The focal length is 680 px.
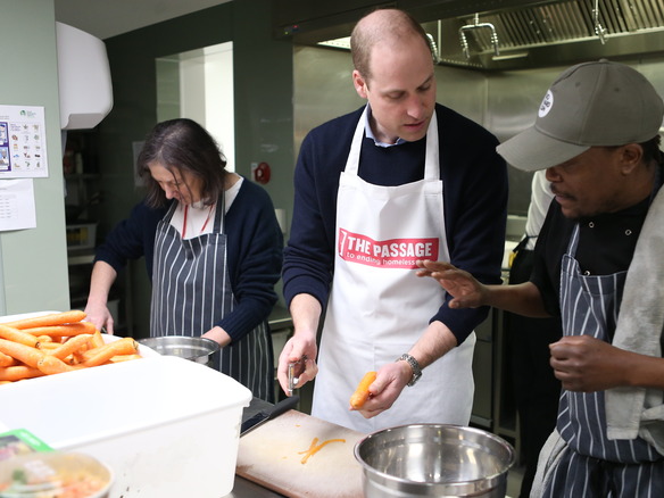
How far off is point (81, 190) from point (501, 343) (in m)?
3.75

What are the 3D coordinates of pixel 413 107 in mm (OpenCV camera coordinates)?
(192, -334, 1602)

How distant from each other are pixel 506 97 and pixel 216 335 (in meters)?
2.63

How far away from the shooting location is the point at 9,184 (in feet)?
8.24

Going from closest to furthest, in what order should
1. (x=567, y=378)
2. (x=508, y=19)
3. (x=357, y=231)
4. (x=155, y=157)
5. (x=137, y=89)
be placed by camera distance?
(x=567, y=378), (x=357, y=231), (x=155, y=157), (x=508, y=19), (x=137, y=89)

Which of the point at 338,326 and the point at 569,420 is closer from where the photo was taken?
the point at 569,420

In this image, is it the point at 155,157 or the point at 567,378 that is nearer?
the point at 567,378

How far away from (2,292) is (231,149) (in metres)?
2.11

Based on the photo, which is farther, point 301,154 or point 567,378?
point 301,154

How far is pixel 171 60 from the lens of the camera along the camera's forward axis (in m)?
4.81

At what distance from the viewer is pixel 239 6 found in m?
4.08

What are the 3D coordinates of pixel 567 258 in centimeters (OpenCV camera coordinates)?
(52, 2, 147)

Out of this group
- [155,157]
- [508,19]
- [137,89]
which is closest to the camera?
[155,157]

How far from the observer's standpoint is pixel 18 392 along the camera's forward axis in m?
1.15

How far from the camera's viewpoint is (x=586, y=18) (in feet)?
11.3

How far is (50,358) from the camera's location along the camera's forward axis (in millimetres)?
1309

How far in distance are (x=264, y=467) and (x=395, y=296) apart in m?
0.61

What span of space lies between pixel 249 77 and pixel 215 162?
179 cm

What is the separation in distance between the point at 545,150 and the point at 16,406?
104 cm

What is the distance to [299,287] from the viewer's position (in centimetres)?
188

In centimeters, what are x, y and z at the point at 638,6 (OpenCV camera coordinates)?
(148, -117, 322)

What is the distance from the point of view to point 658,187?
1335 millimetres

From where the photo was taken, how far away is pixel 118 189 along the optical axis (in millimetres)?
5372
